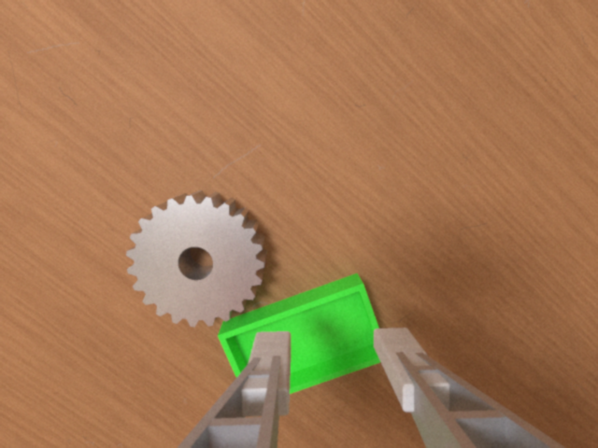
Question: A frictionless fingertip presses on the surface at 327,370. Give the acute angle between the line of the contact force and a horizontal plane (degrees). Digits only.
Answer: 1

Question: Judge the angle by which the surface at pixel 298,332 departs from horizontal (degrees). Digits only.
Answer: 0

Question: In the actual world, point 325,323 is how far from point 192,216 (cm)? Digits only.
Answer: 8.4

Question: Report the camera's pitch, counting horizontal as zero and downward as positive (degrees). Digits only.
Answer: 79

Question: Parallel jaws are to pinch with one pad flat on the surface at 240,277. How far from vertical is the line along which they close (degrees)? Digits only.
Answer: 0

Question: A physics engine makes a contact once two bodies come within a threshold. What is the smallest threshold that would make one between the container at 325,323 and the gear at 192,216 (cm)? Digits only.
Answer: 0.7

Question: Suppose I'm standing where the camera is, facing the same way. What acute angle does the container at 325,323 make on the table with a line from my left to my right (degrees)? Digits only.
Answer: 20

